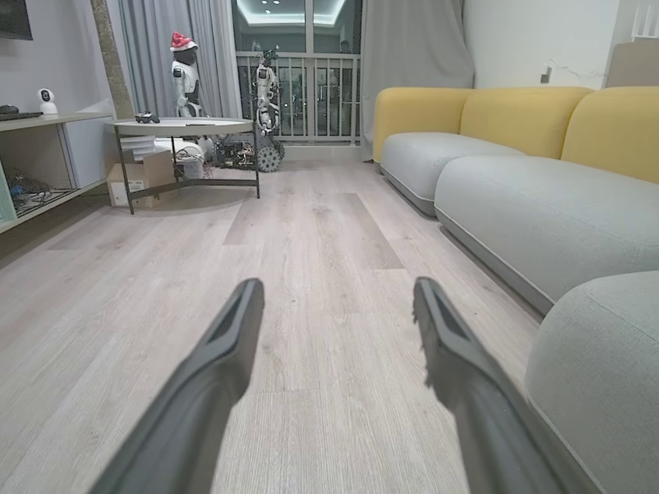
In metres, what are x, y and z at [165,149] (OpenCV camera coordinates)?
(-0.999, -0.599, 2.356)

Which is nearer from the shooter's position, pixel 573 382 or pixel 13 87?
pixel 573 382

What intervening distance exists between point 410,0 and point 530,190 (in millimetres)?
3115

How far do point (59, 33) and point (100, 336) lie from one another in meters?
2.215

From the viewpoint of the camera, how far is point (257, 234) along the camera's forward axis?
1.839 meters

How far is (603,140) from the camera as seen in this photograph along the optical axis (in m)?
1.553

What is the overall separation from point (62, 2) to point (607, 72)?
126.05 inches

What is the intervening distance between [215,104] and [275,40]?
921 millimetres

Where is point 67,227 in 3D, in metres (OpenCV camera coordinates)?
(-1.321, -0.097, 1.954)

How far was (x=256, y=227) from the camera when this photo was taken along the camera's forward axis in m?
1.929

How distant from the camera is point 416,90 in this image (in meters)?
2.916

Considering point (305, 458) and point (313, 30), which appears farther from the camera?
point (313, 30)

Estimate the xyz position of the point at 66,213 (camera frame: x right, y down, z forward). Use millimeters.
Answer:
(-1483, -188, 2185)

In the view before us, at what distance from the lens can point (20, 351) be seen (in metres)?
1.014

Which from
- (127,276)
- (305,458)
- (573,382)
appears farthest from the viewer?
(127,276)

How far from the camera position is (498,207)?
1.273 meters

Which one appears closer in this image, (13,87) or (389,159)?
(13,87)

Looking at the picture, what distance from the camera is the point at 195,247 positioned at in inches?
66.57

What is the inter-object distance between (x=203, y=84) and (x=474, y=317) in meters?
3.386

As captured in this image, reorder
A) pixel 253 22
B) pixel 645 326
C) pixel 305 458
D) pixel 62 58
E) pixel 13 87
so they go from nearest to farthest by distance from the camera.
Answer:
pixel 645 326 < pixel 305 458 < pixel 13 87 < pixel 62 58 < pixel 253 22

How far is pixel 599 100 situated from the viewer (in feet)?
5.247

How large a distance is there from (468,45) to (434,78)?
464 millimetres

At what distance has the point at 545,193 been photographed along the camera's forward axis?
43.86 inches
